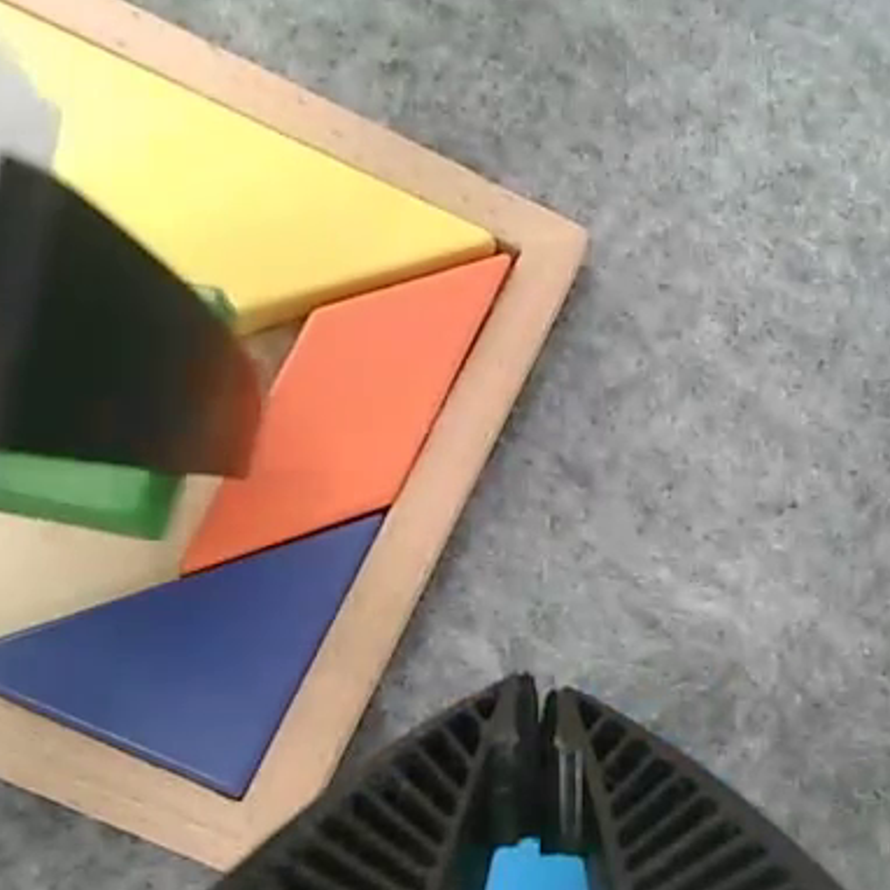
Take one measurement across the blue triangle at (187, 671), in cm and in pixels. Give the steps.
Actual span ≈ 3.5 cm
Opposite edges: (159, 586), (229, 796)
Apparent span = √((229 − 159)² + (796 − 586)²) = 221 px
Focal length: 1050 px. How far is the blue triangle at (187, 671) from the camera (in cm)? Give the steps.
Depth = focal length × actual span ÷ apparent span = 1050 × 3.5 ÷ 221 = 16.6 cm
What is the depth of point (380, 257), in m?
0.183
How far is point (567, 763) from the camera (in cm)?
11.6
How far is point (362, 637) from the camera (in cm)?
17.0
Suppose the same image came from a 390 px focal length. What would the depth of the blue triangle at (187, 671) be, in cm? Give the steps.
Depth = focal length × actual span ÷ apparent span = 390 × 3.5 ÷ 221 = 6.2 cm
